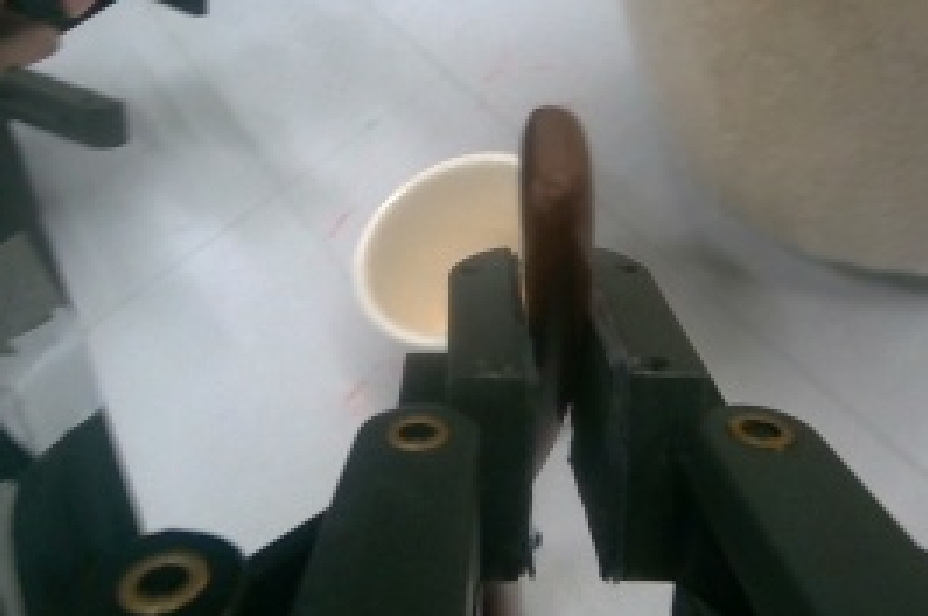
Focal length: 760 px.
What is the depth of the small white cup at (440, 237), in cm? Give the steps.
Actual span ≈ 6.0 cm
Endpoints: (375, 324), (504, 154)
Apparent span = √((504 − 375)² + (324 − 154)²) = 213 px
Depth = focal length × actual span ÷ apparent span = 760 × 6.0 ÷ 213 = 21.4 cm
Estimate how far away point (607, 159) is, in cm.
29.4
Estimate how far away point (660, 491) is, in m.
0.079
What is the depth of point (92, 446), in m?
0.402
